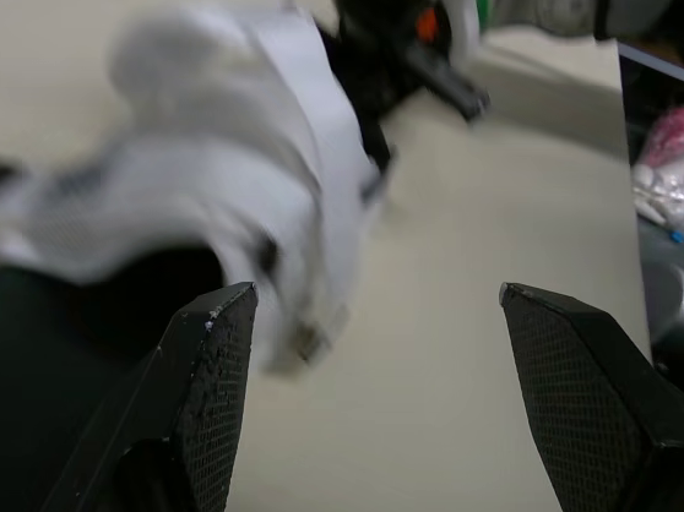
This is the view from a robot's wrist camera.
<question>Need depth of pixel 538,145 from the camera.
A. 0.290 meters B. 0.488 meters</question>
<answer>A. 0.290 meters</answer>
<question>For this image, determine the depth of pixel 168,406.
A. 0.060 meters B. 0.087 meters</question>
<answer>A. 0.060 meters</answer>
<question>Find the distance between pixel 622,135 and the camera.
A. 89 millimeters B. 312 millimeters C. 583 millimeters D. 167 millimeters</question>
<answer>B. 312 millimeters</answer>
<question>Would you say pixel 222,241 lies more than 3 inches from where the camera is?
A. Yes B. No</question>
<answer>A. Yes</answer>
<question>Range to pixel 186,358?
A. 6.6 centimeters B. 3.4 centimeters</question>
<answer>A. 6.6 centimeters</answer>
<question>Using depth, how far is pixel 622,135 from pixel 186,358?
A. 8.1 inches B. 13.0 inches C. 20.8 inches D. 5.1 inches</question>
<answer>B. 13.0 inches</answer>
